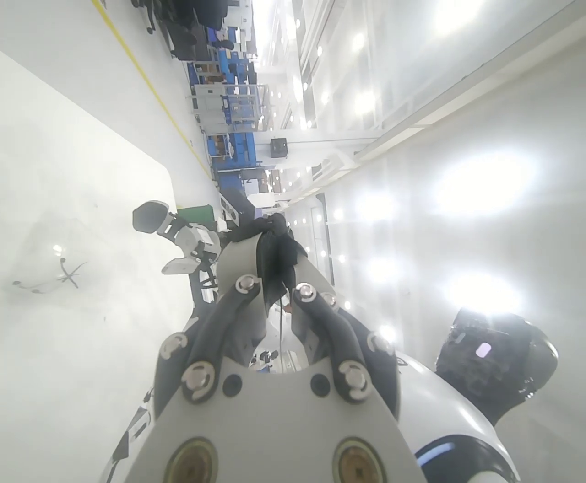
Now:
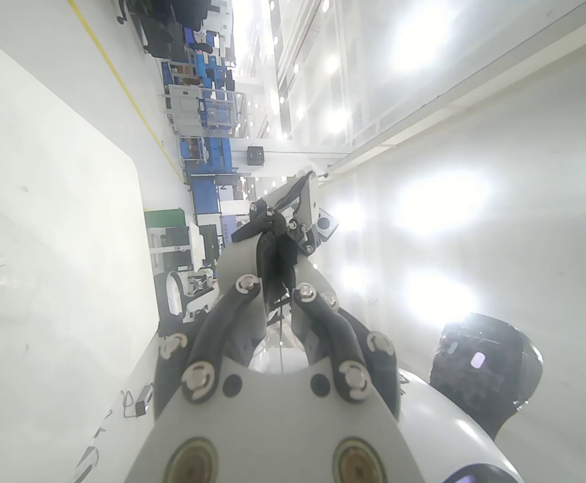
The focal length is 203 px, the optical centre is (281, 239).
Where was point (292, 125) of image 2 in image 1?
[316, 112]
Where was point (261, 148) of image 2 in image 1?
[284, 139]
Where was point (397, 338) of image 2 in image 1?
[431, 332]
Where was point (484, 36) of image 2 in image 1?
out of view
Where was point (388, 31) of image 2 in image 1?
out of view
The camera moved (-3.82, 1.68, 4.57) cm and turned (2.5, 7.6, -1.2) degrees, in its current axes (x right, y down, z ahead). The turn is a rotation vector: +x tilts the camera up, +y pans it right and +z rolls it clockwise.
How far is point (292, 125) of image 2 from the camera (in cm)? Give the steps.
Match in image 1: (316, 112)
Lens distortion: small
With the camera's turn undone = (316, 112) rotated by (-2.5, -7.6, 1.2) degrees = (291, 126)
Disparity in x = 291 − 292 = -1 px, too small to triangulate
Depth by eye ≈ 629.8 cm
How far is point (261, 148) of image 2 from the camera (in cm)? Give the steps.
Match in image 1: (284, 139)
Lens distortion: small
With the camera's turn undone = (284, 139) rotated by (-2.5, -7.6, 1.2) degrees = (259, 149)
Disparity in x = 259 − 261 = -2 px, too small to triangulate
Depth by eye ≈ 488.5 cm
